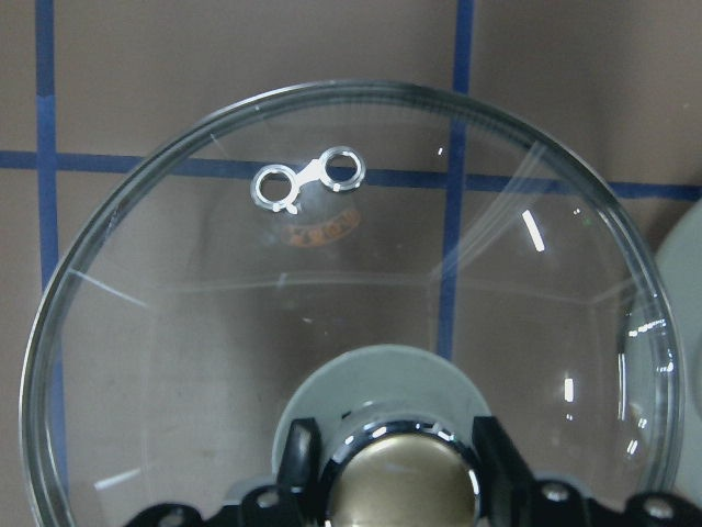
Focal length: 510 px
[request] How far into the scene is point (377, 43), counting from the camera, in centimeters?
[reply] 27.9 cm
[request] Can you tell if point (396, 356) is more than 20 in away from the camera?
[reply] Nope
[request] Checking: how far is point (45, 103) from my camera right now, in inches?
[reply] 10.8 in
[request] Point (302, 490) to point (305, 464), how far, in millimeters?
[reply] 10 mm
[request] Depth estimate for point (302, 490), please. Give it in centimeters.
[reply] 12.1 cm
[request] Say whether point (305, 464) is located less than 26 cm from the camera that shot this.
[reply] Yep
